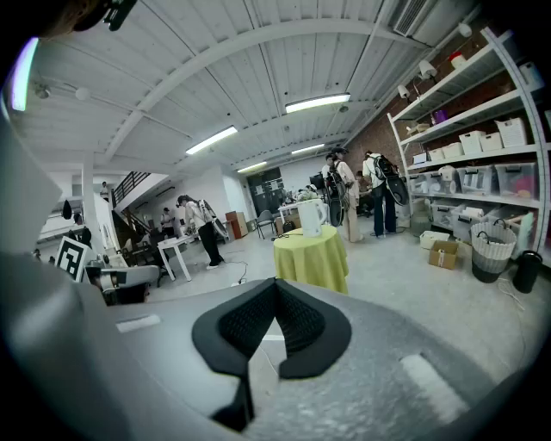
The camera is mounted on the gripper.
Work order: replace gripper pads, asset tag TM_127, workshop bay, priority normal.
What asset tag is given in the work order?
TM_127
Camera-to-point 282,201 range?
12.3 ft
How far is point 185,277 from where the picture was taken?
6.9 ft
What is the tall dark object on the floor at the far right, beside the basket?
It looks like a black bin or cylindrical container.
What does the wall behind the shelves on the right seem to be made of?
It seems to be made of brick.
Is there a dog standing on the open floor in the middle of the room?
No, there isn't.
the depth at point 208,173?
14.3 ft
Which is farther away in this picture, point 289,155 or the table at 311,258?
point 289,155
